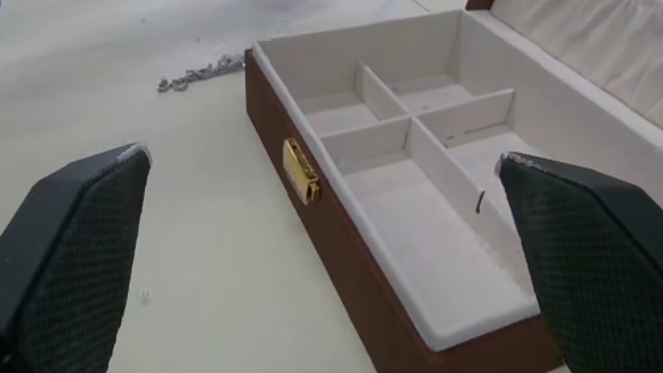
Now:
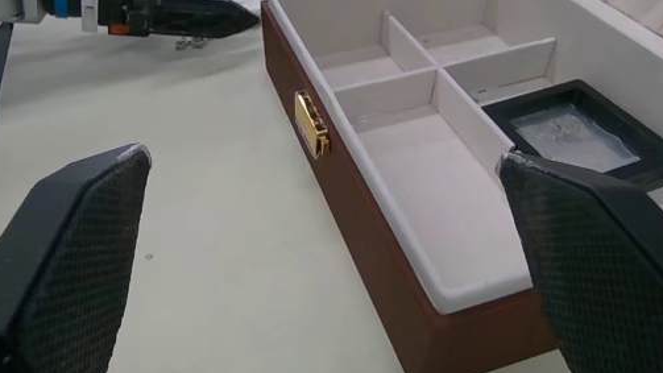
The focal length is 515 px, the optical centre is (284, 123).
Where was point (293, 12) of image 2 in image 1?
[277, 62]
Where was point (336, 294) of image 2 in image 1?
[327, 333]
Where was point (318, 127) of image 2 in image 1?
[308, 174]
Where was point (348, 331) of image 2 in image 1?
[340, 368]
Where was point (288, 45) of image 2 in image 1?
[274, 94]
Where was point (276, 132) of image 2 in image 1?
[260, 175]
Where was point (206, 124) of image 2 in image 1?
[191, 167]
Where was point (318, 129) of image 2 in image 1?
[309, 177]
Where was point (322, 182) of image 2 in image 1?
[308, 225]
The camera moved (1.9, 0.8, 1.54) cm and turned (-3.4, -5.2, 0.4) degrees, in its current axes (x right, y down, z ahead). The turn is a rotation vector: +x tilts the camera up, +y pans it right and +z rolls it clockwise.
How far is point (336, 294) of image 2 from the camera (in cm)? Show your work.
Same point in image 1: (327, 333)
Lens distortion: small
With the camera's turn undone = (327, 333) rotated by (3.4, 5.2, -0.4) degrees = (374, 300)
Disparity in x = 374 - 336 = 38 px
Pixels from centre = 374 - 284 = 90 px
Depth = (focal length * move right - pixels from centre * move ahead) / disparity = (515 * 1.9 - 90 * 1.54) / 38 = (978.5 - 138.6) / 38 = 839.9 / 38 = 22.1 cm
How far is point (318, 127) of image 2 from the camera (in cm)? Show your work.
Same point in image 1: (308, 174)
Lens distortion: small
With the camera's turn undone = (308, 174) rotated by (3.4, 5.2, -0.4) degrees = (355, 143)
Disparity in x = 355 - 318 = 37 px
Pixels from centre = 355 - 284 = 71 px
Depth = (focal length * move right - pixels from centre * move ahead) / disparity = (515 * 1.9 - 71 * 1.54) / 37 = (978.5 - 109.34) / 37 = 869.16 / 37 = 23.5 cm
